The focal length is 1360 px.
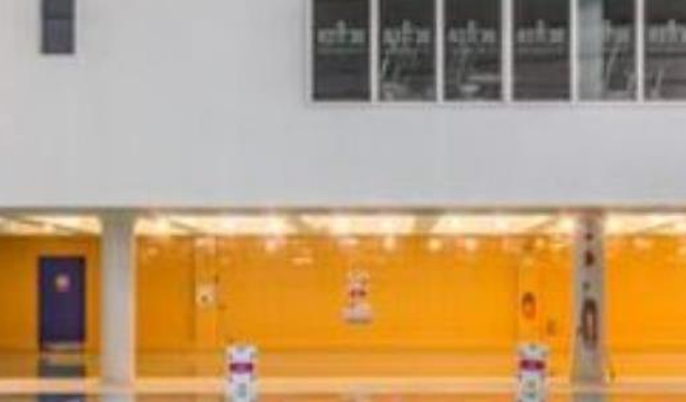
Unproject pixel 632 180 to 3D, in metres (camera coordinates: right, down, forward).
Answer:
(3.51, -0.25, 16.34)

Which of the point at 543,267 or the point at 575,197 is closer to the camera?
the point at 575,197

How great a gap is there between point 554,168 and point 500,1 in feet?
6.95

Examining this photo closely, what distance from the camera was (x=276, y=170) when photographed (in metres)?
16.5

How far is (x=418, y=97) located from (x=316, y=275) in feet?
29.7

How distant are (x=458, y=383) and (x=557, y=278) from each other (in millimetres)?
8155

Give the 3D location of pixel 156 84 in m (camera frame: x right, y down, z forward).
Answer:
(-2.25, -1.41, 16.58)

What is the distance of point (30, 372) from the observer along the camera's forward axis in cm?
1991

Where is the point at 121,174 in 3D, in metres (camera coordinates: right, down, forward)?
(-2.70, -0.32, 16.70)

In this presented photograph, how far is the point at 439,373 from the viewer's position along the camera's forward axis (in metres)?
19.0

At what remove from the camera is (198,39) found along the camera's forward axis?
1655cm

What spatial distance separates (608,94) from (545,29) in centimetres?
110

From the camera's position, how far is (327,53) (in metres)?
16.5

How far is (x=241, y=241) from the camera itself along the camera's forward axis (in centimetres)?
2521

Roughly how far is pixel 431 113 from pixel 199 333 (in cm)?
1041

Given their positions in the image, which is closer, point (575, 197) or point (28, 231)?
point (575, 197)

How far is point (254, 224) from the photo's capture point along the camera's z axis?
73.0 ft

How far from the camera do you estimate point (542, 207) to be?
54.4 ft

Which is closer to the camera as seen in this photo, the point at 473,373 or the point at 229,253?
the point at 473,373

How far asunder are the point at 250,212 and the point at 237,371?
2566 mm

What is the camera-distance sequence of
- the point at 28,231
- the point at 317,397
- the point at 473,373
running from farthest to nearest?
1. the point at 28,231
2. the point at 473,373
3. the point at 317,397

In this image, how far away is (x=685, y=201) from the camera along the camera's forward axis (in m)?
16.4

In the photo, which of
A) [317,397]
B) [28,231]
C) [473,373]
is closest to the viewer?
[317,397]
